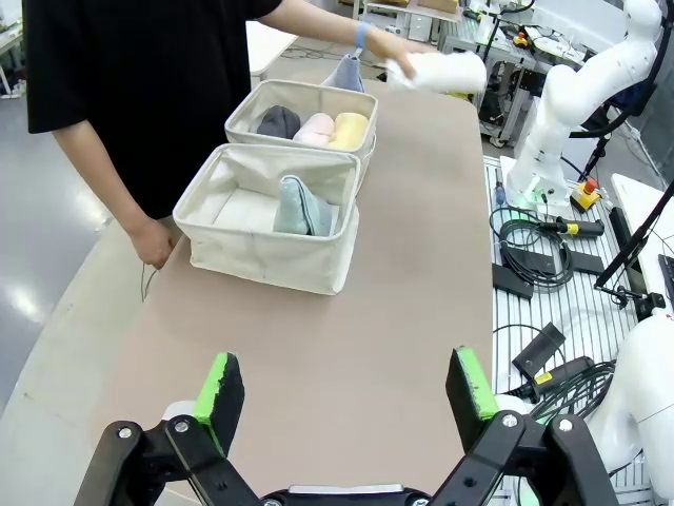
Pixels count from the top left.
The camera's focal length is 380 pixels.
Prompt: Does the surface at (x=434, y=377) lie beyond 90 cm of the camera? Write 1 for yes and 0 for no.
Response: 0

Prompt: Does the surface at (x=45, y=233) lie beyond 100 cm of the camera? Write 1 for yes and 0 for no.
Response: 1

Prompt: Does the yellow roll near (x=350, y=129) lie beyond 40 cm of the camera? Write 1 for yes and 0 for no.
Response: 1

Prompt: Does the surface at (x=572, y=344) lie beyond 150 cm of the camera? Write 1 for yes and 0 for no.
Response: 0

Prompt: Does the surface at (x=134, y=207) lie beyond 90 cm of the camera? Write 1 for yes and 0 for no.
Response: 0

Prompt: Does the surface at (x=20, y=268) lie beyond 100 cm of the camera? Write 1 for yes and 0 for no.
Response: 1

